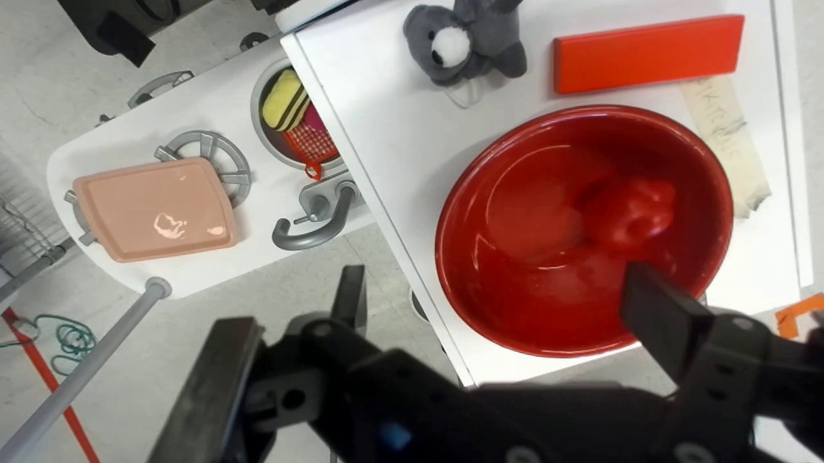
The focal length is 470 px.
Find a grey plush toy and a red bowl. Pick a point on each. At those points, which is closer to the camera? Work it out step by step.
Grey plush toy: pixel (461, 39), depth ~ 22.3 cm
Red bowl: pixel (530, 277), depth ~ 31.7 cm
Comparison: 22.3 < 31.7
Answer: grey plush toy
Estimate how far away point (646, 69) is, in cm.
25.1
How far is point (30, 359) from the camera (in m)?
1.533
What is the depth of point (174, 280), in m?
0.798
